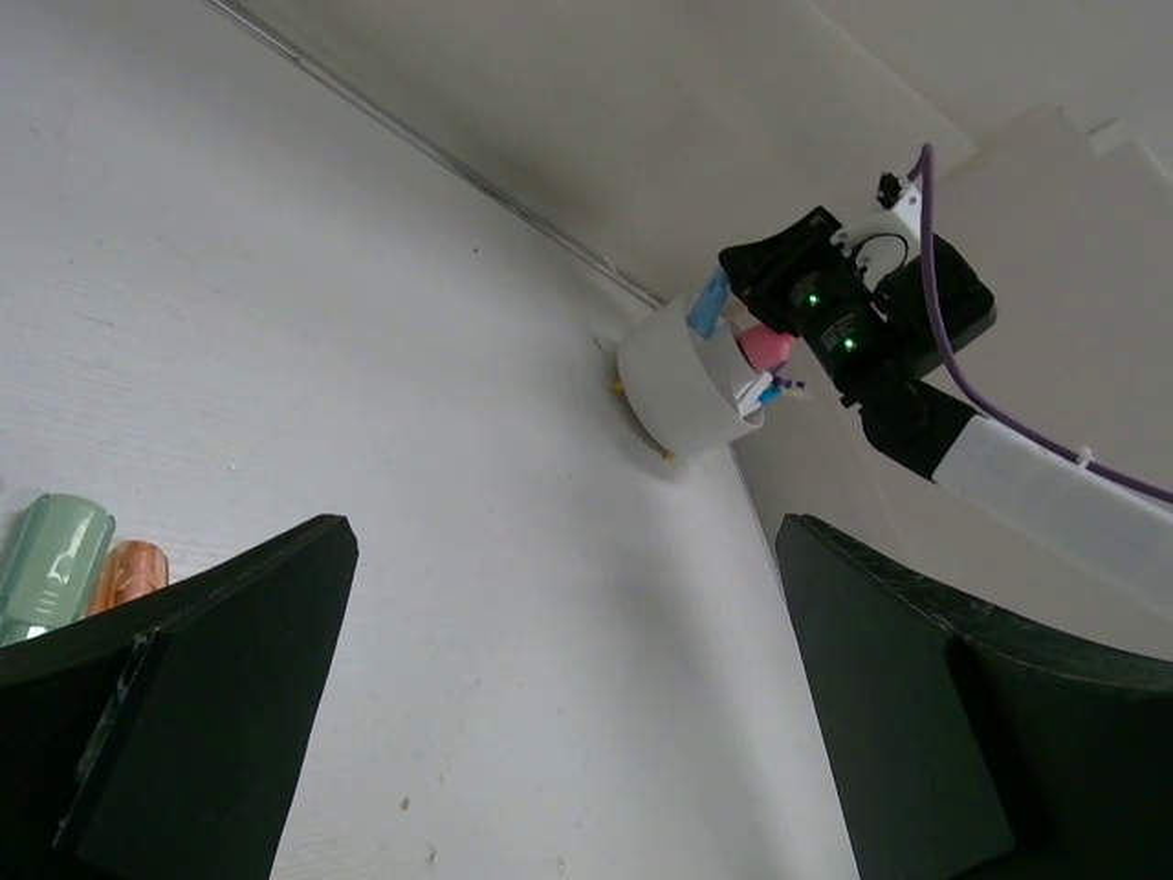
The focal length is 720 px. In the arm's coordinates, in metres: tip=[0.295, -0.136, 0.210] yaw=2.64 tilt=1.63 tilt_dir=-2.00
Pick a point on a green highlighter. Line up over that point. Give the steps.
Green highlighter: pixel (55, 560)
Spot straight below the gripper: (121, 764)
Gap right in the picture ≈ -0.052 m
Gap up in the picture ≈ 0.049 m
Picture right, in the arm's axes = (cos(yaw), sin(yaw)) = (cos(2.64), sin(2.64)) = (-0.877, 0.481)
Picture up, in the arm's axes = (-sin(yaw), cos(yaw)) = (-0.481, -0.877)
Move = gap right * picture right + gap up * picture up = -0.052 * (-0.877, 0.481) + 0.049 * (-0.481, -0.877) = (0.022, -0.068) m
Goal = tip + move = (0.295, -0.136) + (0.022, -0.068) = (0.317, -0.204) m
Length of the move = sqrt(0.022^2 + (-0.068)^2) = 0.071 m
Lined up before moving (within 0.02 m)? 0.071 >= 0.02, so no
